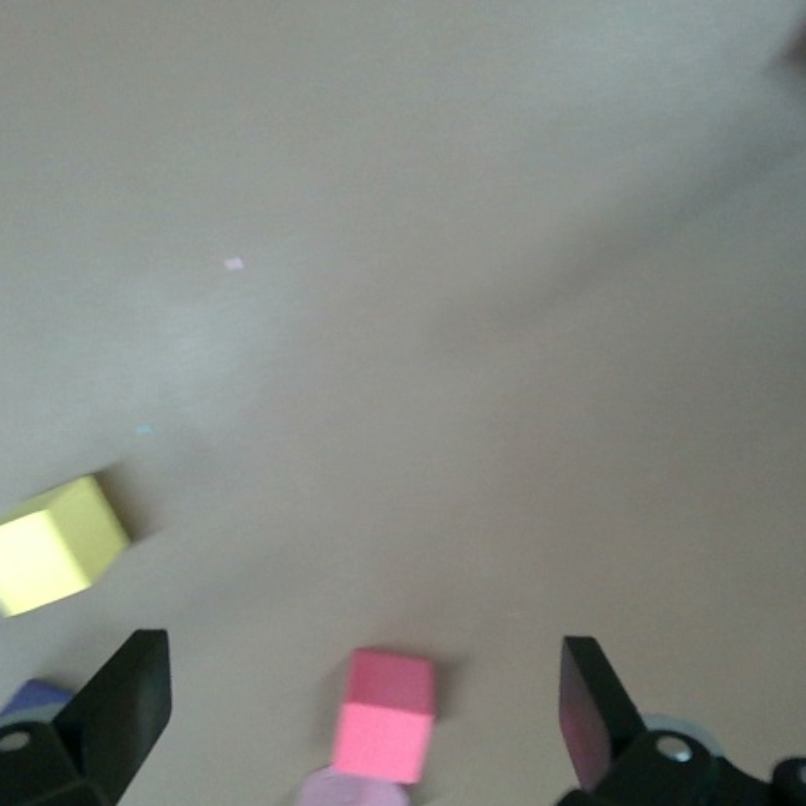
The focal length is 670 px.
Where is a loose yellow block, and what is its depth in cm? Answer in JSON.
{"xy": [48, 546], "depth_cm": 41.9}
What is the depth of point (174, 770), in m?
0.540
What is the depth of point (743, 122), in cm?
40.5
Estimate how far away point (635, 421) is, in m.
0.455
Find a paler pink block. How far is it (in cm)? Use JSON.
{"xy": [354, 799], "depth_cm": 48.8}
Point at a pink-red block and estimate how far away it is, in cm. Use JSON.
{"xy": [383, 717], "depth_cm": 45.1}
